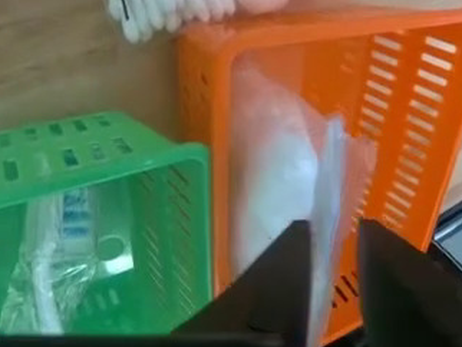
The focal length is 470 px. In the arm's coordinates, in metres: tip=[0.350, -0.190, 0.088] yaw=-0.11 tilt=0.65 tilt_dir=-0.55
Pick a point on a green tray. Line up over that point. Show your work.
Green tray: at (9, 168)
Going straight down, the gripper lands at: (279, 182)
Gap right in the picture ≈ -0.060 m
Gap up in the picture ≈ 0.009 m
Picture right, in the arm's axes = (cos(yaw), sin(yaw)) = (cos(-0.11), sin(-0.11)) = (0.994, -0.110)
Picture up, in the arm's axes = (-sin(yaw), cos(yaw)) = (0.110, 0.994)
Move = gap right * picture right + gap up * picture up = -0.060 * (0.994, -0.110) + 0.009 * (0.110, 0.994) = (-0.059, 0.016) m
New position = tip + move = (0.350, -0.190) + (-0.059, 0.016) = (0.291, -0.174) m
Distance to move = sqrt((-0.059)^2 + 0.016^2) = 0.061 m
Lined up already (within 0.02 m)? 0.061 >= 0.02, so no
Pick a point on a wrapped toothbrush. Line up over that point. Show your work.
Wrapped toothbrush: at (66, 240)
Going straight down, the gripper lands at: (279, 182)
Gap right in the picture ≈ -0.055 m
Gap up in the picture ≈ -0.034 m
Picture right, in the arm's axes = (cos(yaw), sin(yaw)) = (cos(-0.11), sin(-0.11)) = (0.994, -0.110)
Picture up, in the arm's axes = (-sin(yaw), cos(yaw)) = (0.110, 0.994)
Move = gap right * picture right + gap up * picture up = -0.055 * (0.994, -0.110) + (-0.034) * (0.110, 0.994) = (-0.058, -0.028) m
New position = tip + move = (0.350, -0.190) + (-0.058, -0.028) = (0.292, -0.218) m
Distance to move = sqrt((-0.058)^2 + (-0.028)^2) = 0.064 m
Lined up already (within 0.02 m)? 0.064 >= 0.02, so no
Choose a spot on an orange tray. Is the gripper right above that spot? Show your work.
Orange tray: at (409, 83)
Going straight down, the gripper lands at: (279, 182)
Gap right in the picture ≈ 0.090 m
Gap up in the picture ≈ -0.010 m, ignoring height (the point only appears above the landing spot because of the viewpoint)
Picture right, in the arm's axes = (cos(yaw), sin(yaw)) = (cos(-0.11), sin(-0.11)) = (0.994, -0.110)
Picture up, in the arm's axes = (-sin(yaw), cos(yaw)) = (0.110, 0.994)
Move = gap right * picture right + gap up * picture up = 0.090 * (0.994, -0.110) + (-0.010) * (0.110, 0.994) = (0.088, -0.020) m
New position = tip + move = (0.350, -0.190) + (0.088, -0.020) = (0.438, -0.210) m
Distance to move = sqrt(0.088^2 + (-0.020)^2) = 0.090 m
Lined up (within 0.02 m)? 0.090 >= 0.02, so no
